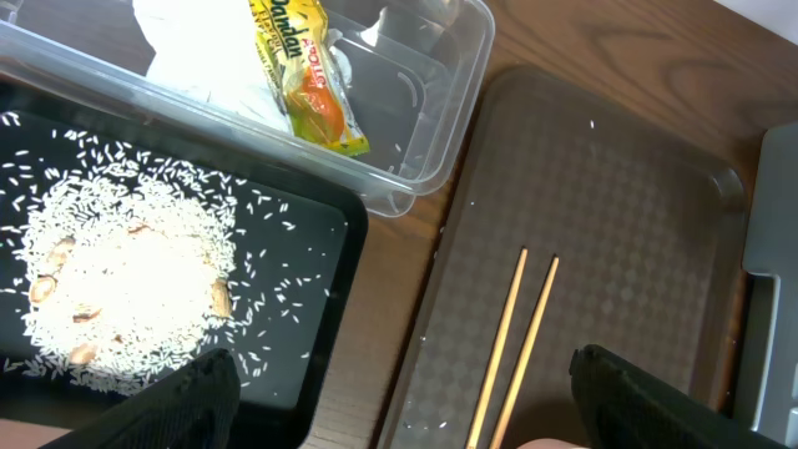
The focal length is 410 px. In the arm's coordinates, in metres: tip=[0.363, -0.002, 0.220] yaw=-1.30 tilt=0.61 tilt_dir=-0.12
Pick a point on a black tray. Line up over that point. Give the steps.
Black tray: pixel (319, 248)
Spot straight below the gripper: (324, 296)
Offset right in the picture ≈ -0.004 m
Offset up in the picture ≈ 0.037 m
Picture right, in the arm's axes = (cos(yaw), sin(yaw)) = (cos(-1.30), sin(-1.30)) = (0.267, -0.964)
Picture up, in the arm's axes = (-sin(yaw), cos(yaw)) = (0.964, 0.267)
Move = offset right × picture right + offset up × picture up = -0.004 × (0.267, -0.964) + 0.037 × (0.964, 0.267) = (0.035, 0.014) m
Goal = tip + move = (0.363, -0.002) + (0.035, 0.014) = (0.398, 0.012) m
Length of the move = √(0.035² + 0.014²) = 0.038 m
Lined up before moving (within 0.02 m)? 0.038 ≥ 0.02, so no
